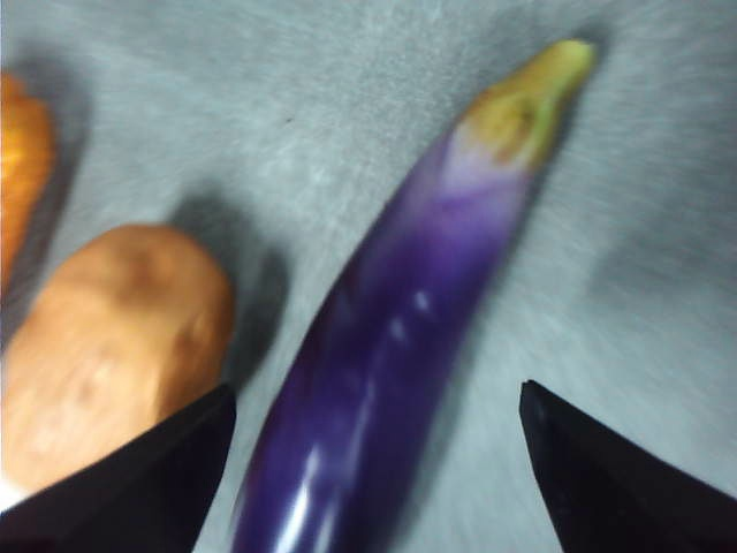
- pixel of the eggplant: (386, 334)
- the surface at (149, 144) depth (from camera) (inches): 7.0
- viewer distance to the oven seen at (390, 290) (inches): oven not found
